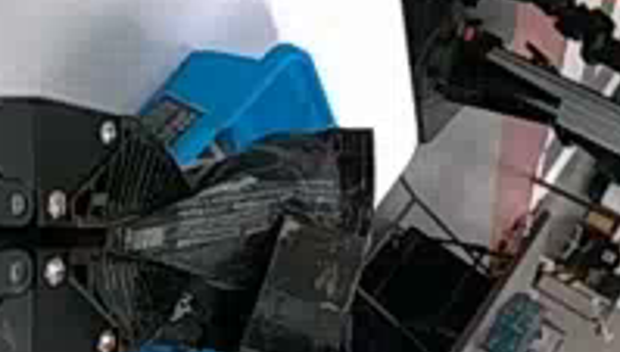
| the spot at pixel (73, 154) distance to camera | 156 mm |
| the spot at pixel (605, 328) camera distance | 6862 mm |
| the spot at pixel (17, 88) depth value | 372 mm |
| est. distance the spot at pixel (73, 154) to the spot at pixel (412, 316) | 2774 mm |
